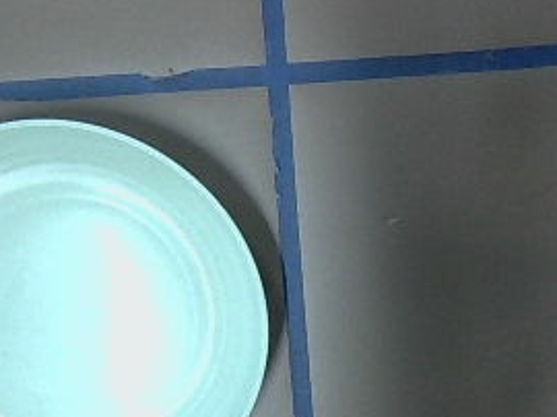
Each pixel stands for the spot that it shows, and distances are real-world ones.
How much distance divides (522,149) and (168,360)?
0.660 ft

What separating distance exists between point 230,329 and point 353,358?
0.210ft

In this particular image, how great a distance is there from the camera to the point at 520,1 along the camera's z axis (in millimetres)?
443

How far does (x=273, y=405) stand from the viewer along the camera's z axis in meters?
0.488

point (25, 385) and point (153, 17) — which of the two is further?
point (25, 385)

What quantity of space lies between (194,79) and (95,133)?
5.2cm

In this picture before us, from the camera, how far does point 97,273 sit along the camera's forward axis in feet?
1.565

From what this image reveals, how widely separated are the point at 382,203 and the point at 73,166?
5.77 inches

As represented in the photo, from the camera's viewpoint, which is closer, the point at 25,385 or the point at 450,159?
the point at 450,159

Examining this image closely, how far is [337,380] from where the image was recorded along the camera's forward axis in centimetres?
48.3

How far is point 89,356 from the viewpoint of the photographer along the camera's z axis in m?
0.485

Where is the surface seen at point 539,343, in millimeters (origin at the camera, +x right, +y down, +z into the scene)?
(130, 67, 472)

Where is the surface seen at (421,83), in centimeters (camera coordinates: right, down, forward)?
(6.7, -5.8, 45.3)

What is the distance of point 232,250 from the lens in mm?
460

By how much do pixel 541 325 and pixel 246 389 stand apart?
0.149m

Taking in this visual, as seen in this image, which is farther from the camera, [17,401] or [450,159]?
[17,401]

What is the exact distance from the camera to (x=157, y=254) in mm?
472

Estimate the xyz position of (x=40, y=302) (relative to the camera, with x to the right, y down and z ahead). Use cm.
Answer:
(-11.6, 4.6, 48.2)

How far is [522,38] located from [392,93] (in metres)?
0.065

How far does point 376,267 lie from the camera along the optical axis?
47.1 cm

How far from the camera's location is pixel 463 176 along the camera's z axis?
1.508 feet
